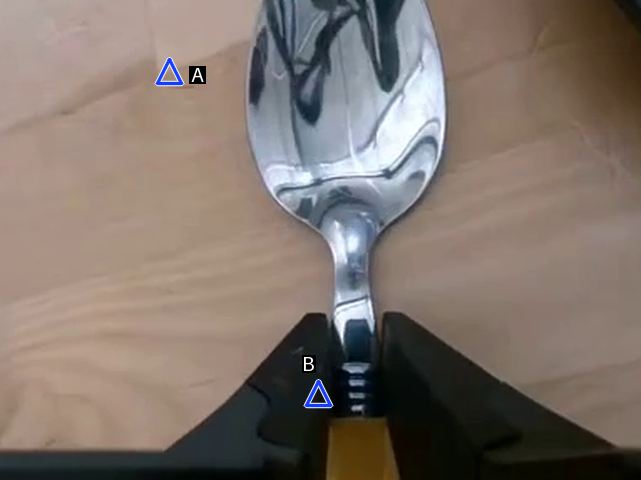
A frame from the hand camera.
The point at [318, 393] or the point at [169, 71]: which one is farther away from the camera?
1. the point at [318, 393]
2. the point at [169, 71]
2.
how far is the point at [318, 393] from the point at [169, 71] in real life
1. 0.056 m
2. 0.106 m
2.
